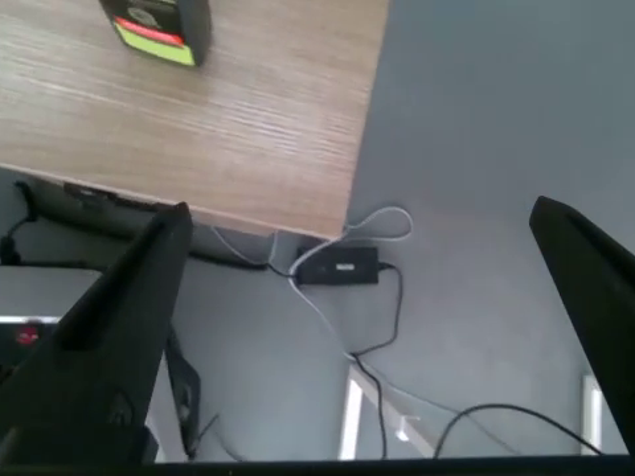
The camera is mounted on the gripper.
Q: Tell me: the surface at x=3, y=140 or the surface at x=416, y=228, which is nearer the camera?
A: Of the surface at x=3, y=140 and the surface at x=416, y=228, the lower depth value goes to the surface at x=3, y=140.
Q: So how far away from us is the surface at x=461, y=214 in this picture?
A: From where the picture was taken, the surface at x=461, y=214 is about 116.7 cm away.
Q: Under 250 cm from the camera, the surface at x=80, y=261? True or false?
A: true
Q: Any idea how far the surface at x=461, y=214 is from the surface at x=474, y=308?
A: The Euclidean distance from the surface at x=461, y=214 to the surface at x=474, y=308 measures 25.6 cm.
